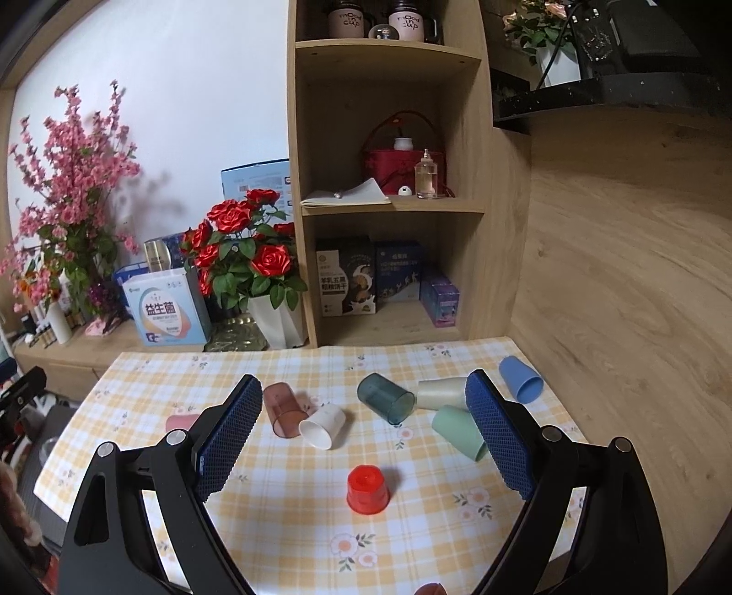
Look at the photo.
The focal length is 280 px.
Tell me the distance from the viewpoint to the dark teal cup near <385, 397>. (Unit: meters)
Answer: 0.476m
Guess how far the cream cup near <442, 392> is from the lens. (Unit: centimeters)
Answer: 48.5cm
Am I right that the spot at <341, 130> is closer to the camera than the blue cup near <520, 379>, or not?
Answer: nope
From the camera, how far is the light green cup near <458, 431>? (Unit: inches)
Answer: 16.2in
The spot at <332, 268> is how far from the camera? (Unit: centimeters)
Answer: 83.5cm
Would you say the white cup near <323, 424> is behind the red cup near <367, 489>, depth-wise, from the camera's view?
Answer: yep
